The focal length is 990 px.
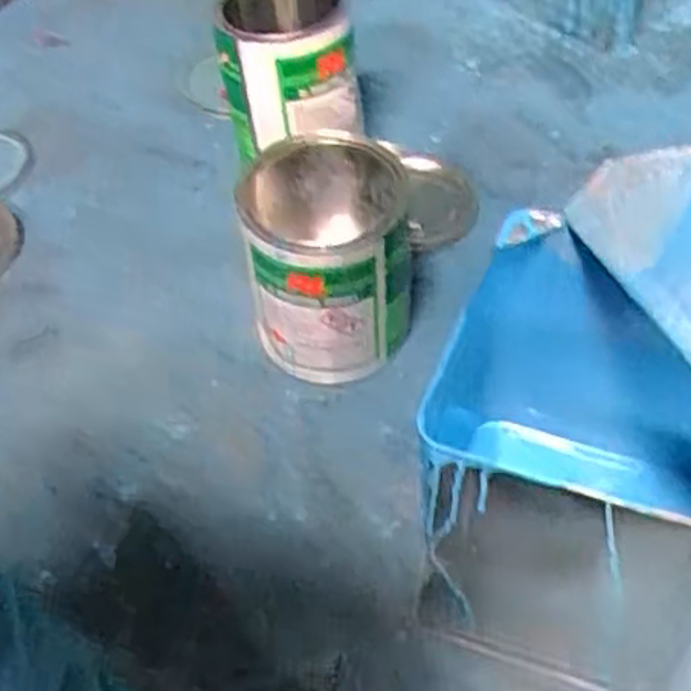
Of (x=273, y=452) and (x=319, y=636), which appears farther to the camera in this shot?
(x=273, y=452)

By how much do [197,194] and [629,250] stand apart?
1.882ft

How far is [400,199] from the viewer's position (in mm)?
1045

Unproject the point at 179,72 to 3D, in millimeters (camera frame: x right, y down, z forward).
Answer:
(-215, -353, 1295)

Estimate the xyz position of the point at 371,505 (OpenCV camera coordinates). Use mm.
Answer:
(24, 150, 920)

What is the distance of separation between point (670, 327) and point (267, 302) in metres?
0.416

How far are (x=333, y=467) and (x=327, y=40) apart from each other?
0.453m

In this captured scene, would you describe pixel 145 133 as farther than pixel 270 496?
Yes

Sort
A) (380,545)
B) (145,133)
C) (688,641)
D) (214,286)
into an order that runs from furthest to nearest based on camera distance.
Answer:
1. (145,133)
2. (214,286)
3. (380,545)
4. (688,641)

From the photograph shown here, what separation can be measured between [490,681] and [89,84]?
95.5 cm

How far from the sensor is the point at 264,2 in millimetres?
1078

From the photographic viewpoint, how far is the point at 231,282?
3.643ft

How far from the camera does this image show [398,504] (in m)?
0.908

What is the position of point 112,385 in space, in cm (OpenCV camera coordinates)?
(-25.5, 4.4, 108.1)

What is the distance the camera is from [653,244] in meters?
0.710

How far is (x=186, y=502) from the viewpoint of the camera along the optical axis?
0.954 metres

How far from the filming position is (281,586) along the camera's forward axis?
35.59 inches

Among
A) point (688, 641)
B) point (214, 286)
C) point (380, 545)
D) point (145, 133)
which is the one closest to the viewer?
point (688, 641)

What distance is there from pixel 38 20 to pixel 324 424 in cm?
80.1

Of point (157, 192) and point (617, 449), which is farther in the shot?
point (157, 192)

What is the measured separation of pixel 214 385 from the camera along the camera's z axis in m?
1.038

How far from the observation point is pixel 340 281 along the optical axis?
0.929 metres

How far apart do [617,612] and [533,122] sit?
76.3cm
